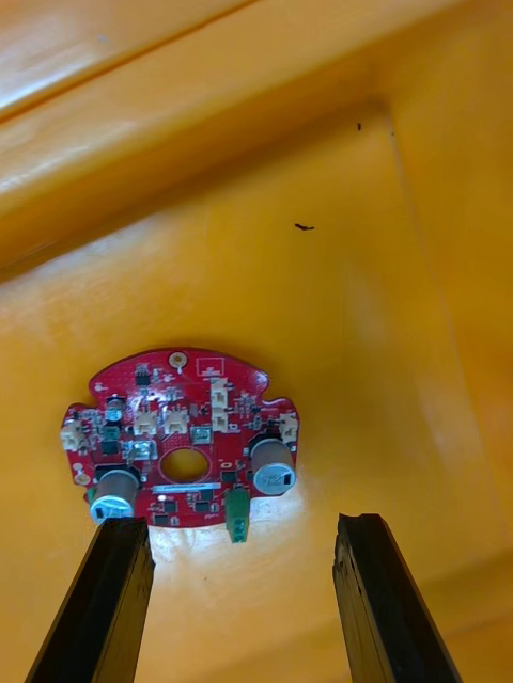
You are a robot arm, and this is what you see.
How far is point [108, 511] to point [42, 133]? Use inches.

roughly 5 in

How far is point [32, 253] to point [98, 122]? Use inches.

roughly 3 in

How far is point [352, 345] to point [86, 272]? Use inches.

roughly 4 in

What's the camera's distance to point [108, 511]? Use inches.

roughly 6 in

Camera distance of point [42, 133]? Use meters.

roughly 0.08 m

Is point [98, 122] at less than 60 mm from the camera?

no

